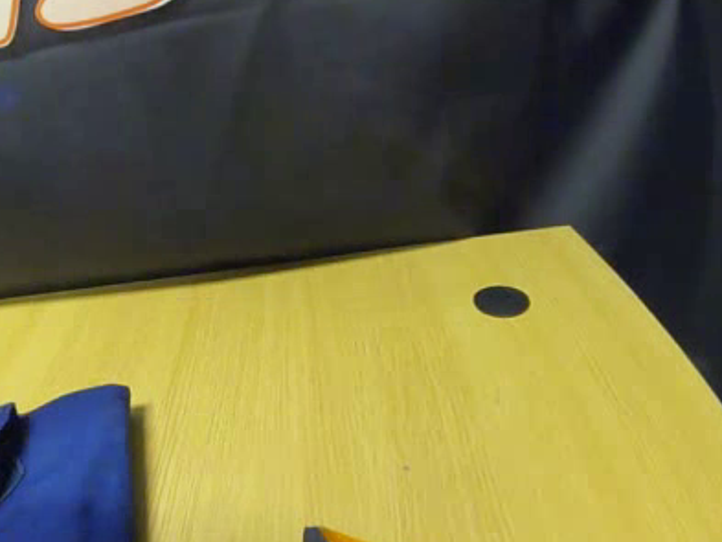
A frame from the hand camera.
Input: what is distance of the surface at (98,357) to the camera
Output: Approximately 51.6 cm.
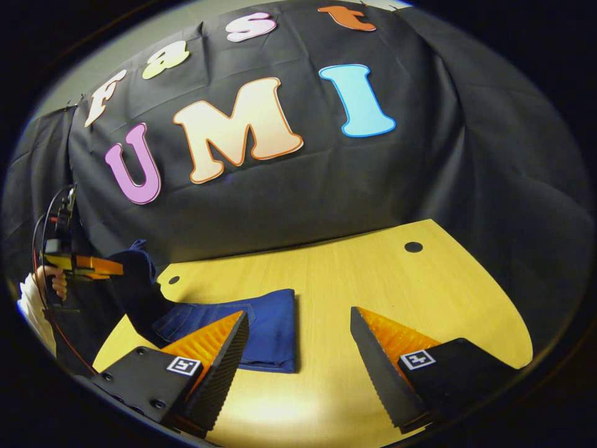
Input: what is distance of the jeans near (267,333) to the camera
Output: Approximately 33.7 cm.
